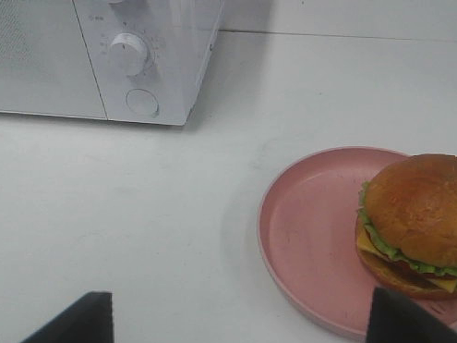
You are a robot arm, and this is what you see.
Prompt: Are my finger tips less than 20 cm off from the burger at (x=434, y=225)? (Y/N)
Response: N.

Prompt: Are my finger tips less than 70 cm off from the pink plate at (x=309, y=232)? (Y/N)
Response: Y.

